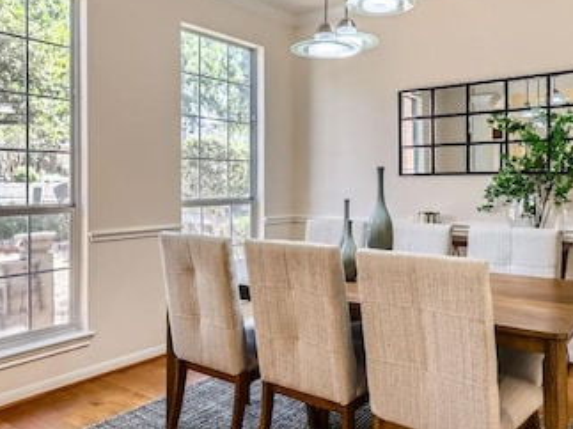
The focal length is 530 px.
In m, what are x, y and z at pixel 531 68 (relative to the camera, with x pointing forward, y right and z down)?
(3.40, 1.66, -0.99)

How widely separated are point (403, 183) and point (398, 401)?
101 inches

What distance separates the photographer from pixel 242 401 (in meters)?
2.21

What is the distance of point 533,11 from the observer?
3376 mm

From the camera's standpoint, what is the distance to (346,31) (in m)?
2.29

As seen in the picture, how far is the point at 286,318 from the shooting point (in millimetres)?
2038

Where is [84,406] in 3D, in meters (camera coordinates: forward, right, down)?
(2.99, -1.07, 1.02)

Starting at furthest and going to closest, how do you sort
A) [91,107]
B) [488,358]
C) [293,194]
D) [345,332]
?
[293,194]
[91,107]
[345,332]
[488,358]

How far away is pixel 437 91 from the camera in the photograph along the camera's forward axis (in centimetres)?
384

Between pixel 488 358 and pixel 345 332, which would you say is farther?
pixel 345 332

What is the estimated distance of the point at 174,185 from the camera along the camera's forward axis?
380 centimetres

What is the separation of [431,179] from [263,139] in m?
1.48

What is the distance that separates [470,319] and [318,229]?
1633 mm

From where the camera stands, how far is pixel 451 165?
3.80m

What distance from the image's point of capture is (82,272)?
337cm

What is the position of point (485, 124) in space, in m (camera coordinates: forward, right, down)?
(3.60, 1.41, -0.64)

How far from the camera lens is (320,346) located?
1945 mm

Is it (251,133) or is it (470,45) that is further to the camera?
(251,133)

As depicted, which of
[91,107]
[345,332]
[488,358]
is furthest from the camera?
[91,107]

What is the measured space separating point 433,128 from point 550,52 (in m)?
0.95

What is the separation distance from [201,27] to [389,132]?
166 cm

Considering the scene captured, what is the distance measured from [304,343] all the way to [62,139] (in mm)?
2141

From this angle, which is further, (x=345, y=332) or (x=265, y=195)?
(x=265, y=195)
